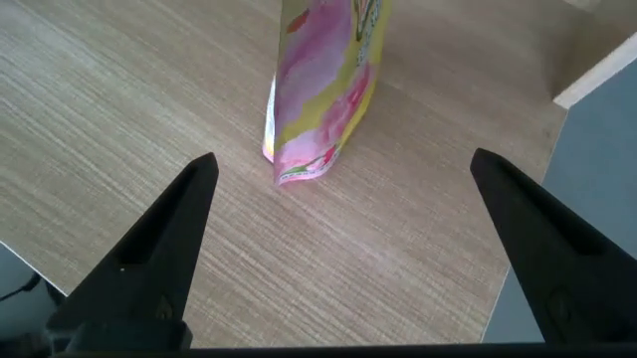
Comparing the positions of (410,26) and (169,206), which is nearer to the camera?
(169,206)

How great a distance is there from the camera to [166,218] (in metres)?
0.088

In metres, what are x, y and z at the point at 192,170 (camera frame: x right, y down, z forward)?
(-0.040, -0.003, 0.106)

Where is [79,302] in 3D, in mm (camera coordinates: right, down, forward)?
(-47, 25, 65)

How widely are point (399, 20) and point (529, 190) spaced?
257 millimetres

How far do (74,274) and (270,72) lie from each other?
18.5 cm

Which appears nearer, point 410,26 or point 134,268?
point 134,268

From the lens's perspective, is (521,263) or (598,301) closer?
(598,301)

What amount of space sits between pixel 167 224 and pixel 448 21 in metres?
0.321

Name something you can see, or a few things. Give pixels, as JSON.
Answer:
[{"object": "pouch", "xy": [323, 99]}]

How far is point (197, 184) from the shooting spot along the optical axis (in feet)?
0.344

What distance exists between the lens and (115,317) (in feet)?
0.205

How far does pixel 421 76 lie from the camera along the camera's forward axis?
0.896 feet

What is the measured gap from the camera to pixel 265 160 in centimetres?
22.5

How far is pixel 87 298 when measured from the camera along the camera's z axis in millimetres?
65

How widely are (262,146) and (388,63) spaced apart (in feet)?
0.448

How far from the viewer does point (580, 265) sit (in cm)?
7.3

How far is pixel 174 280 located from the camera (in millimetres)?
85
